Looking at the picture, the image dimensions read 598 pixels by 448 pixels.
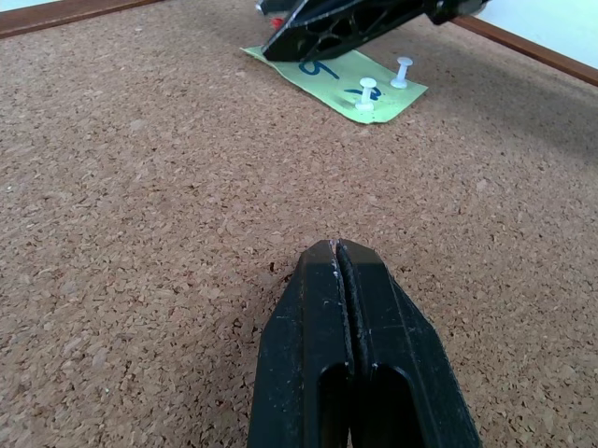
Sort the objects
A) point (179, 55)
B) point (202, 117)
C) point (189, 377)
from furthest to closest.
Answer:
1. point (179, 55)
2. point (202, 117)
3. point (189, 377)

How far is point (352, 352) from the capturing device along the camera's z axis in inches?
2.54

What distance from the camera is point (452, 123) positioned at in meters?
0.166

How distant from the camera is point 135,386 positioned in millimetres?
81

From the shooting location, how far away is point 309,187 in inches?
4.98

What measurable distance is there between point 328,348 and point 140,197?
79mm

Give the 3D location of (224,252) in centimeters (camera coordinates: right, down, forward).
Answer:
(-2.1, 0.8, 10.6)

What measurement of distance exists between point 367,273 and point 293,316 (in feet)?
0.060

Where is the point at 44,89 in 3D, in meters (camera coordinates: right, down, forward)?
(-0.096, -0.051, 0.137)

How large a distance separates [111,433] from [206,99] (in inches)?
4.67

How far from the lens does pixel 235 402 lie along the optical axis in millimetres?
83

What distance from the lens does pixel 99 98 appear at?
13.8 cm

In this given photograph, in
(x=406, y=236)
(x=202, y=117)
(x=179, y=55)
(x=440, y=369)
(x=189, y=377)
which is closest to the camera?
(x=440, y=369)

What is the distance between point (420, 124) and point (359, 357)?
0.127 meters

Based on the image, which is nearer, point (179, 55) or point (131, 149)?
point (131, 149)

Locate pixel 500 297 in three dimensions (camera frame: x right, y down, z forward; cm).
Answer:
(6.2, 2.2, 11.2)

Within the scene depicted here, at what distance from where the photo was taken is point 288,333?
0.069 m

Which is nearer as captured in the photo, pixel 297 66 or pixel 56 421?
pixel 56 421

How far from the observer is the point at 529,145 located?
0.167 meters

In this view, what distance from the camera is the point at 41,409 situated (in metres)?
0.076

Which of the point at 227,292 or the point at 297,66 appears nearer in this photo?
the point at 227,292

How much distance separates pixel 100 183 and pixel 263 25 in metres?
0.133

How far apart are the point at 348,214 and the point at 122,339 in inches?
2.92
